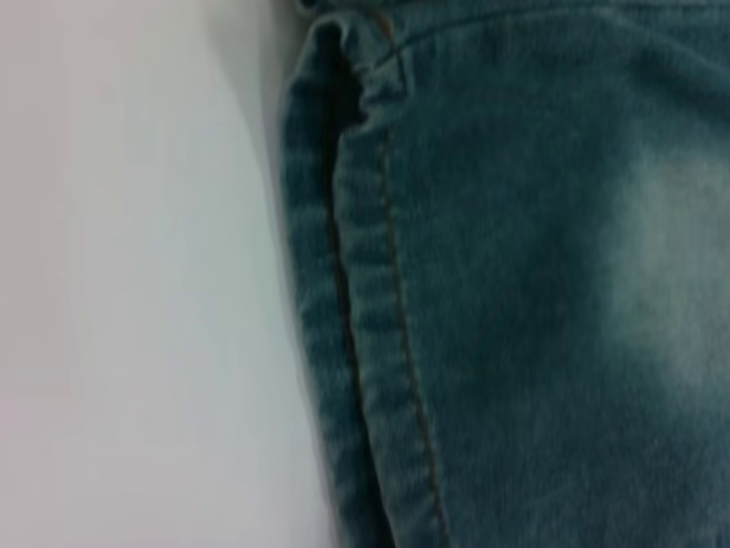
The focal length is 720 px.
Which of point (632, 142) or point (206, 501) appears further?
point (632, 142)

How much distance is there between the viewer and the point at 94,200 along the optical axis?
15.8 cm

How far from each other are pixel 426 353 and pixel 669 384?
0.10 meters

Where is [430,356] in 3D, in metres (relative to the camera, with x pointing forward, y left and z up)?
(0.194, -0.018, -0.022)

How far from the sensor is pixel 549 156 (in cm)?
22.3

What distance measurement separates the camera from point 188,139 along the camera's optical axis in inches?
6.72

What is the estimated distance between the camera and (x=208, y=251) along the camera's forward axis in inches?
6.68

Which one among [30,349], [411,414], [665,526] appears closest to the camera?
[30,349]

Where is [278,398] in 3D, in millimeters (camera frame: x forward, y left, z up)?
(174, 21, -30)

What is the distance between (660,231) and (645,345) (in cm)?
4.0

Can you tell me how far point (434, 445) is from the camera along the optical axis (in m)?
0.19

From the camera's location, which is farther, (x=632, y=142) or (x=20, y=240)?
(x=632, y=142)

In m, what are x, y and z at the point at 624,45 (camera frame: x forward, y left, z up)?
(0.230, -0.081, 0.072)

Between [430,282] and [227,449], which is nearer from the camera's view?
[227,449]

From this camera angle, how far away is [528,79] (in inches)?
8.51

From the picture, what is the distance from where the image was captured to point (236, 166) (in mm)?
176

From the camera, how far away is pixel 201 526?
162mm

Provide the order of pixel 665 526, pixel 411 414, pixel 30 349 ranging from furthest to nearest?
1. pixel 665 526
2. pixel 411 414
3. pixel 30 349

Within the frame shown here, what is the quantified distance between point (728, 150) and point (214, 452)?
8.34 inches

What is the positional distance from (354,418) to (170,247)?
6.2cm

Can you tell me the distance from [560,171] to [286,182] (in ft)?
0.30

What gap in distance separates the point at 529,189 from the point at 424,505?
9.7 centimetres

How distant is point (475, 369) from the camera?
20.1 centimetres
